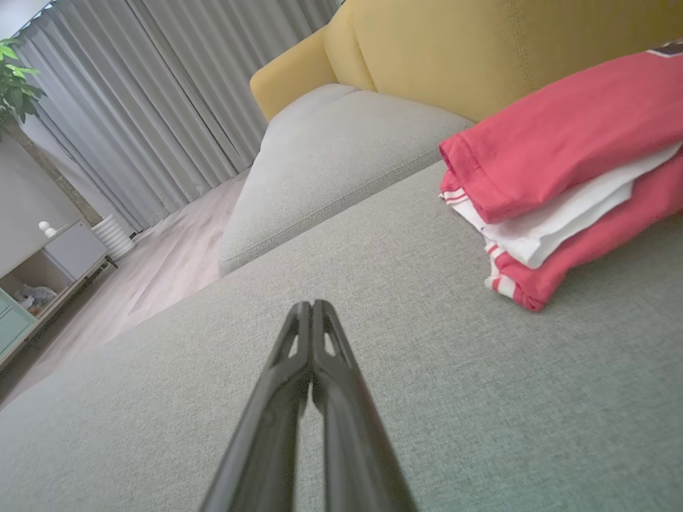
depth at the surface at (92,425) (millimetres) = 289
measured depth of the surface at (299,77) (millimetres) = 2517
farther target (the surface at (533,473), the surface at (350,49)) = surface at (350,49)
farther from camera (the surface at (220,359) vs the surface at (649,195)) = surface at (220,359)
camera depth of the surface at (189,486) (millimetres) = 194
